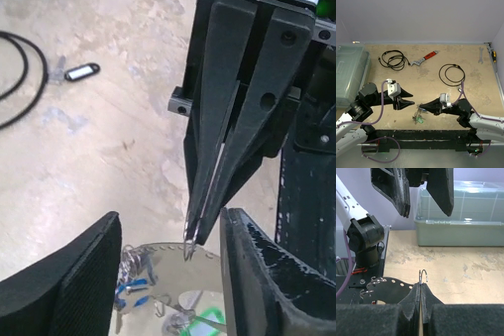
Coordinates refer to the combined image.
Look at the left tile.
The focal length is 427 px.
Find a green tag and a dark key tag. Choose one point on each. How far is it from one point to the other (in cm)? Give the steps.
Green tag: pixel (199, 331), depth ≈ 37.6 cm
Dark key tag: pixel (81, 71), depth ≈ 55.5 cm
Gap in the image plane ≈ 30.3 cm
Depth gap = 55.5 - 37.6 = 17.9 cm
Distance = √(gap in the image plane² + depth gap²) = √(30.3² + 17.9²) = 35.2 cm
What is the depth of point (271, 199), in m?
0.467
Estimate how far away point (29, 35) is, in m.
0.597
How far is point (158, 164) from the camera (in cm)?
48.4
